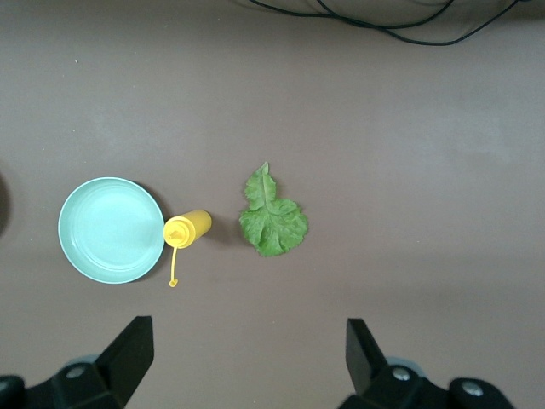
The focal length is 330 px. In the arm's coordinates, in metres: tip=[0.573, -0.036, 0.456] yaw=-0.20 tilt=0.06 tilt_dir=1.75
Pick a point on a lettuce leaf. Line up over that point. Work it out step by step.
Lettuce leaf: at (275, 226)
Where the gripper would land: (272, 224)
Offset right in the picture: about 0.006 m
Offset up in the picture: about -0.004 m
Picture right, in the arm's axes = (cos(yaw), sin(yaw)) = (cos(-0.20), sin(-0.20)) = (0.980, -0.199)
Picture up, in the arm's axes = (-sin(yaw), cos(yaw)) = (0.199, 0.980)
Move = offset right * picture right + offset up * picture up = 0.006 * (0.980, -0.199) + (-0.004) * (0.199, 0.980) = (0.005, -0.005) m
Target = tip + move = (0.573, -0.036) + (0.005, -0.005) = (0.578, -0.041) m
Length of the move = sqrt(0.005^2 + (-0.005)^2) = 0.007 m
Lined up to begin with (within 0.02 m)? 0.007 < 0.02, so yes
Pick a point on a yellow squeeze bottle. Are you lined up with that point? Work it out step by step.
Yellow squeeze bottle: at (182, 229)
Where the gripper would land: (272, 224)
Offset right in the picture: about -0.124 m
Offset up in the picture: about 0.009 m
Picture right, in the arm's axes = (cos(yaw), sin(yaw)) = (cos(-0.20), sin(-0.20)) = (0.980, -0.199)
Picture up, in the arm's axes = (-sin(yaw), cos(yaw)) = (0.199, 0.980)
Move = offset right * picture right + offset up * picture up = -0.124 * (0.980, -0.199) + 0.009 * (0.199, 0.980) = (-0.120, 0.033) m
Target = tip + move = (0.573, -0.036) + (-0.120, 0.033) = (0.453, -0.003) m
Length of the move = sqrt((-0.120)^2 + 0.033^2) = 0.124 m
Lined up (within 0.02 m)? 0.124 >= 0.02, so no
